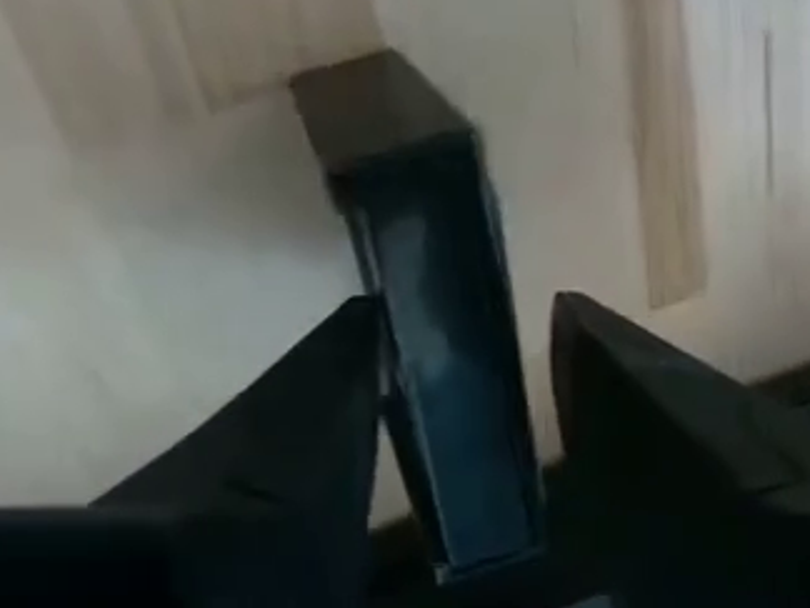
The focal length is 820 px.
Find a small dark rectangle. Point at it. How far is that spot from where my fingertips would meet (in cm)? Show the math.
Where the fingertips would meet: at (483, 336), depth ≈ 10.9 cm
Small dark rectangle: at (421, 296), depth ≈ 9.4 cm
Forward = object depth - fingertip depth = 9.4 - 10.9 = -1.5 cm
Right of the fingertips ≈ -0.9 cm
Down from the fingertips ≈ -0.7 cm
Straight-line distance = √(forward² + right² + down²) = √((-1.5)² + (-0.9)² + (-0.7)²) = 1.9 cm
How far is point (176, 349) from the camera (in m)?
0.117
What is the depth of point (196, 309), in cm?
11.5
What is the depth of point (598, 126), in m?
0.117
